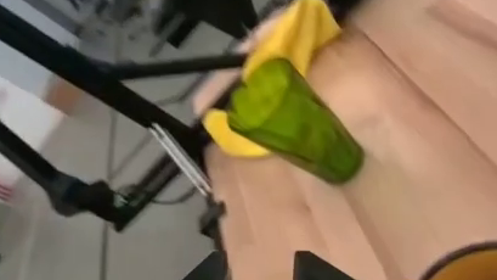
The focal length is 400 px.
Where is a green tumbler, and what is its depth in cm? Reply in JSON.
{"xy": [282, 117], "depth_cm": 38.3}
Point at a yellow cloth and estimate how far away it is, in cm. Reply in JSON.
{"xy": [306, 29], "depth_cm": 58.7}
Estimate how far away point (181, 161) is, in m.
0.70
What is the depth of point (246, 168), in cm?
63.8
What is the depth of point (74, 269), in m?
3.09
